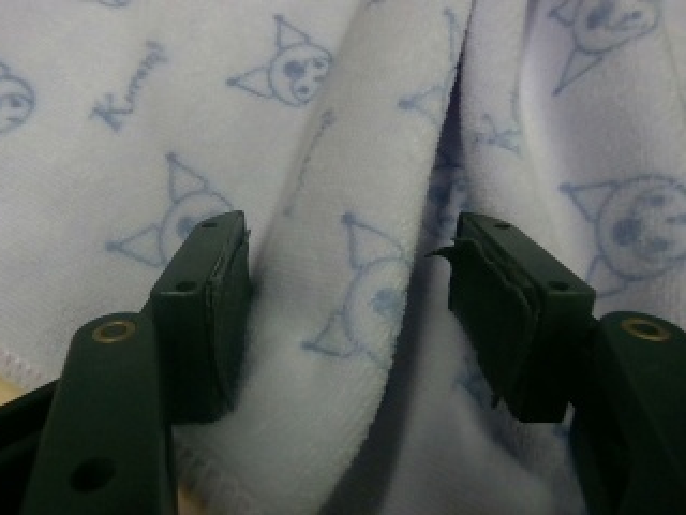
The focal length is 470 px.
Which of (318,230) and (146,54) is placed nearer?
(318,230)

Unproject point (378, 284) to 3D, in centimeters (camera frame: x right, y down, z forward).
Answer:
(0.7, 0.5, 9.0)

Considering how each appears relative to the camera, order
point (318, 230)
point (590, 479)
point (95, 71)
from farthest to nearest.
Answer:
point (95, 71), point (318, 230), point (590, 479)

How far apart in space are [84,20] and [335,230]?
0.329 feet

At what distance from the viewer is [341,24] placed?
5.76 inches

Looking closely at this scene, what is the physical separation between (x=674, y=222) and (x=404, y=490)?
0.084 meters

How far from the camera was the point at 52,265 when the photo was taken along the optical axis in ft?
0.320

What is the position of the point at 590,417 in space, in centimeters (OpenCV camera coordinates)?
(3.7, 2.4, 7.2)

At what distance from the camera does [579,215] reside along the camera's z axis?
0.124 meters

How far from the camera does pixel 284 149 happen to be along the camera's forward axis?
11.7cm

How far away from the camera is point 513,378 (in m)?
0.078

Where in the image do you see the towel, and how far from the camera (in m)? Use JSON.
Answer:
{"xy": [337, 322], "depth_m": 0.090}

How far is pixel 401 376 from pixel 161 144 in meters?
0.080

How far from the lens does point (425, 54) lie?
10.9 centimetres

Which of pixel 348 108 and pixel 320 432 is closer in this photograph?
pixel 320 432

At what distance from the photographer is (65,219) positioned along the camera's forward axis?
10.1 cm

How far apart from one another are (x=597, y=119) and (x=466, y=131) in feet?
0.112

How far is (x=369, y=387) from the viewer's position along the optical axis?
0.086 metres
